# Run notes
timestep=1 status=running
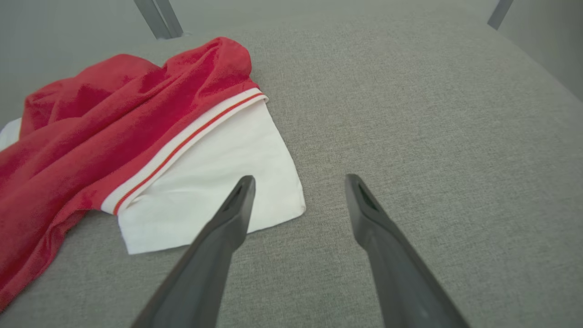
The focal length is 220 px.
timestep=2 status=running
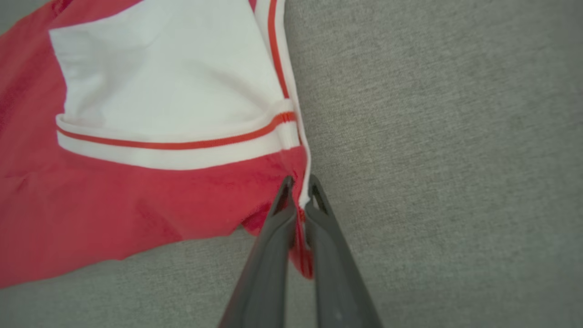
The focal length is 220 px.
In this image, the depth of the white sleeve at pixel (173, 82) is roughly 0.130 m.
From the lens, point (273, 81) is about 0.117 m away.
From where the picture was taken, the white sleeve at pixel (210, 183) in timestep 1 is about 0.170 m away.
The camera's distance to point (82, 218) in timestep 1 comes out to 0.172 m.
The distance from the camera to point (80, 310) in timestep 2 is 0.141 m.
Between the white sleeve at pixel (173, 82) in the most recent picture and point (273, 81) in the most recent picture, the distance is 0.061 m.
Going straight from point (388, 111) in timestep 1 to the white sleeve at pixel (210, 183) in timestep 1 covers 0.168 m.
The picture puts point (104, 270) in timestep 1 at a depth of 0.154 m.
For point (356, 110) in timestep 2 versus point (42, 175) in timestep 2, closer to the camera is point (356, 110) in timestep 2.
